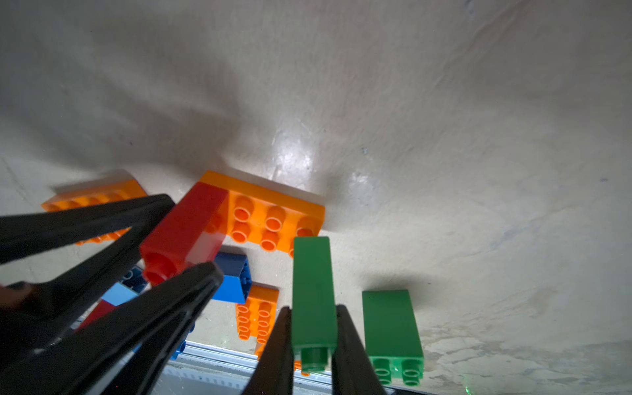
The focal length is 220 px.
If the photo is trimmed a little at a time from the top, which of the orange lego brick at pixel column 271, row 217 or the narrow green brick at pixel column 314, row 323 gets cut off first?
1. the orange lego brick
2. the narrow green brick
1.
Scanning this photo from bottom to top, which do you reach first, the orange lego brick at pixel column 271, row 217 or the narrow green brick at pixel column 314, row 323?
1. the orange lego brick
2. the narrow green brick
2.
